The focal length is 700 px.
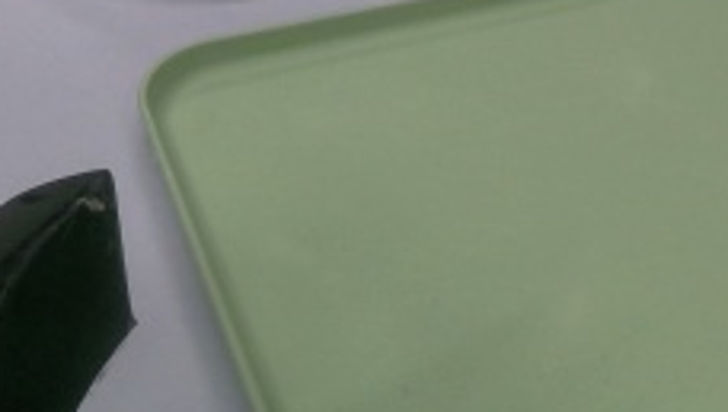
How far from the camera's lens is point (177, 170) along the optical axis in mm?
240

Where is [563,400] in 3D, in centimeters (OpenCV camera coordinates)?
(5.6, 5.4, 19.6)

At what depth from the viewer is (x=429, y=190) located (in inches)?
9.60

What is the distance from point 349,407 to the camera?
0.19m

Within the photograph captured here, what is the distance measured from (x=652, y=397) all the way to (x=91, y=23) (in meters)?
0.26

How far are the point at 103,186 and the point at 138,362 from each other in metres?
0.12

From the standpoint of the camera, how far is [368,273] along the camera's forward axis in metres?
0.22

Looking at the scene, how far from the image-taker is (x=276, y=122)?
26.0 cm

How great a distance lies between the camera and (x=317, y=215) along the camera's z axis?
233 millimetres

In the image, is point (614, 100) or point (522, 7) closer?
point (614, 100)

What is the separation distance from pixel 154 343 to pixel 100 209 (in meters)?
0.12

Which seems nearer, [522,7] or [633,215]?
[633,215]

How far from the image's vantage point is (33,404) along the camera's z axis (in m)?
0.07

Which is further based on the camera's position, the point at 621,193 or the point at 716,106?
the point at 716,106

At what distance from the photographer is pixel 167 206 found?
23.5 centimetres

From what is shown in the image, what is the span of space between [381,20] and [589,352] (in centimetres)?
16.6

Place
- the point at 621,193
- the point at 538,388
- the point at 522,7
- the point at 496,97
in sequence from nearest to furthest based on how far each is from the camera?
the point at 538,388
the point at 621,193
the point at 496,97
the point at 522,7

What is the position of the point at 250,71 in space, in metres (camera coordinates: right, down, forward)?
(-0.046, -0.055, 0.279)

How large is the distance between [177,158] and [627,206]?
16.1 centimetres

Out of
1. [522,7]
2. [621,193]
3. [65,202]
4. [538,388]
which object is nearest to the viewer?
[65,202]

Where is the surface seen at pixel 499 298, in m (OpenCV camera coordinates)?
(0.042, 0.028, 0.217)

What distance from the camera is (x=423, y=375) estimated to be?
198 millimetres

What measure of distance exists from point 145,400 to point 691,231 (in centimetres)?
18.6
